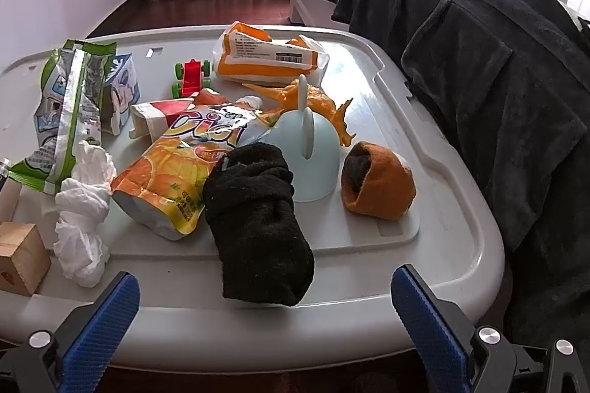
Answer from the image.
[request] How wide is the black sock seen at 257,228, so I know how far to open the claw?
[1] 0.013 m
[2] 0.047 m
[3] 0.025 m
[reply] [2] 0.047 m
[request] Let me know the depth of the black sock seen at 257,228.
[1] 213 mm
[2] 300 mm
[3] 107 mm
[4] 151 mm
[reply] [4] 151 mm
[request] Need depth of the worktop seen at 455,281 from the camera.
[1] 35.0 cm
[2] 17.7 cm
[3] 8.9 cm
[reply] [2] 17.7 cm
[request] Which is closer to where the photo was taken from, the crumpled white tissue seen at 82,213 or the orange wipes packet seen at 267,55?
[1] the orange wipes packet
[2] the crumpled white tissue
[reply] [2] the crumpled white tissue
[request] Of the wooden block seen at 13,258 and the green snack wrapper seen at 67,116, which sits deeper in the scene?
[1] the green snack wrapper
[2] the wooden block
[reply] [1] the green snack wrapper
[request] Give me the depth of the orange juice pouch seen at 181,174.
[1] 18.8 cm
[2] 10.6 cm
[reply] [1] 18.8 cm
